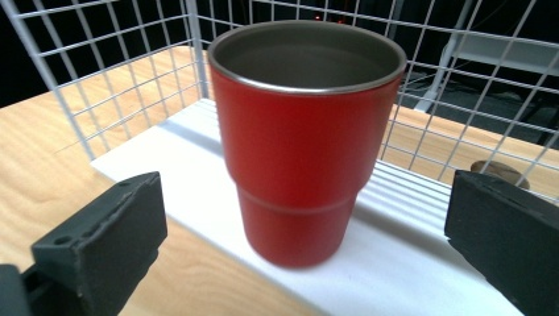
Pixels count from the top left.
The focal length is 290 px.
### Does a 96mm opening suffice to grasp the red cup located at column 310, row 141 across its width?
Yes.

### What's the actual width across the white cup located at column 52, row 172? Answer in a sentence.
I can't tell, because I don't see any white cup.

